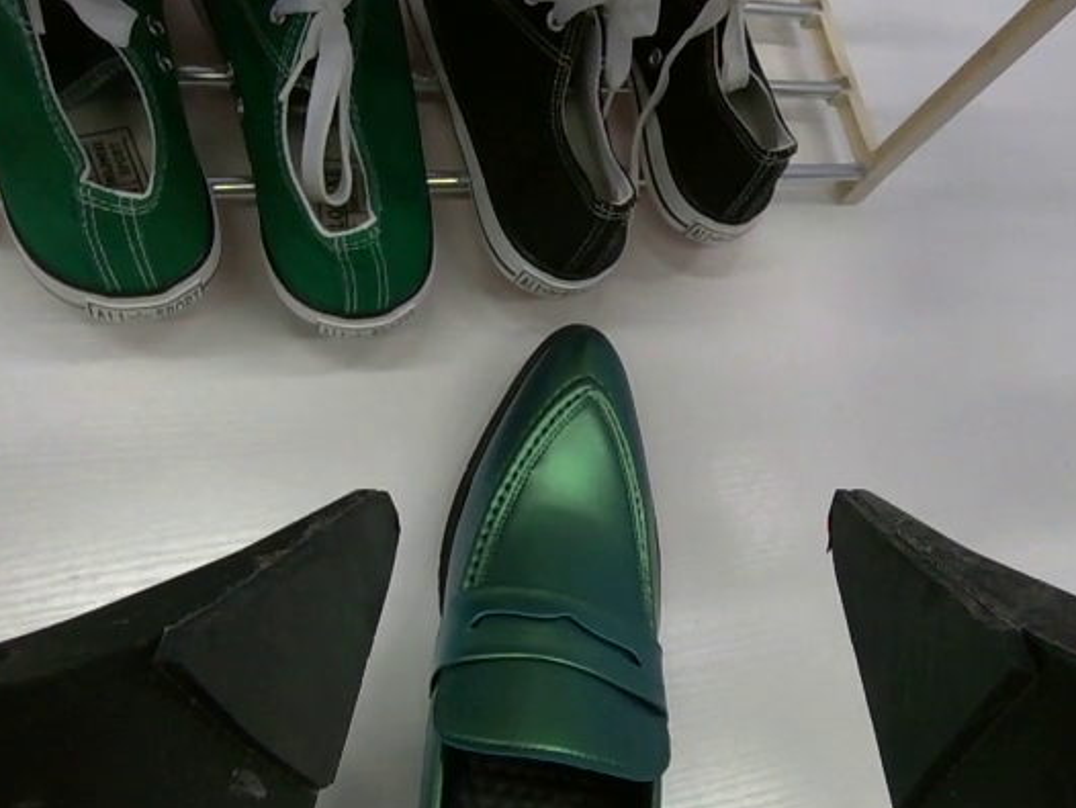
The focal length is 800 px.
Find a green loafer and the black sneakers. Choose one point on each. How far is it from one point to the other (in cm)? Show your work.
Green loafer: pixel (551, 594), depth ~ 29.7 cm
Black sneakers: pixel (536, 101), depth ~ 34.0 cm
Gap in the image plane ~ 20.0 cm
Depth gap = 34.0 - 29.7 = 4.3 cm
Total distance = sqrt(gap in the image plane**2 + depth gap**2) = sqrt(20.0**2 + 4.3**2) = 20.5 cm
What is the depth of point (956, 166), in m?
0.543
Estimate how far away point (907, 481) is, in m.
0.453
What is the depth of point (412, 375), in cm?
37.4
